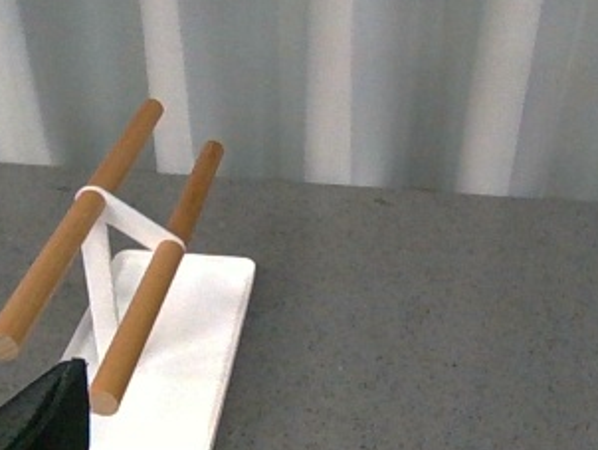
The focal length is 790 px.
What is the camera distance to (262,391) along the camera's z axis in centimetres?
49.1

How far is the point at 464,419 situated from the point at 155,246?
0.689 feet

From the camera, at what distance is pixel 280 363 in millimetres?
513

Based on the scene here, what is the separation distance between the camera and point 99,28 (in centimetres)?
68.5

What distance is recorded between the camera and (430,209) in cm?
69.4

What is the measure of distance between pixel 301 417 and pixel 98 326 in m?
0.135

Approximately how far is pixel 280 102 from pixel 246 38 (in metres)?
0.063

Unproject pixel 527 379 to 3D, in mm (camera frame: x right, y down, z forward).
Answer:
(148, 100, 503)

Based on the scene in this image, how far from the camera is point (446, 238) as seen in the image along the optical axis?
25.63 inches

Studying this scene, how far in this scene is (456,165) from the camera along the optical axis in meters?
0.716

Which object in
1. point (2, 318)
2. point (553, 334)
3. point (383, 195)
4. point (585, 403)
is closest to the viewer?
point (2, 318)

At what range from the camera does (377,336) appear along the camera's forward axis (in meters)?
0.538

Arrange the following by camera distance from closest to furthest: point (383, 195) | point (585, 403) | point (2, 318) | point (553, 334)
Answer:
point (2, 318) → point (585, 403) → point (553, 334) → point (383, 195)

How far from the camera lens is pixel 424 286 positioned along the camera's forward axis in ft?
1.937

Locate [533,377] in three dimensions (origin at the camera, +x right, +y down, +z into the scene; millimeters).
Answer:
(152, 99, 505)

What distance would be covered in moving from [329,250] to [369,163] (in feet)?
0.377

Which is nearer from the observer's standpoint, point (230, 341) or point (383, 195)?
point (230, 341)

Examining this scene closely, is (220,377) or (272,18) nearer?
(220,377)

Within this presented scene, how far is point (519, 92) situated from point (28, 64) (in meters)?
0.415

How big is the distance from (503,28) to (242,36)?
216mm

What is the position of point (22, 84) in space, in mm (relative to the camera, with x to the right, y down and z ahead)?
(-238, -121, 692)

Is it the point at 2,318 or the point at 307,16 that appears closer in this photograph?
the point at 2,318

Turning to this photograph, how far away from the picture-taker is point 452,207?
2.279 feet
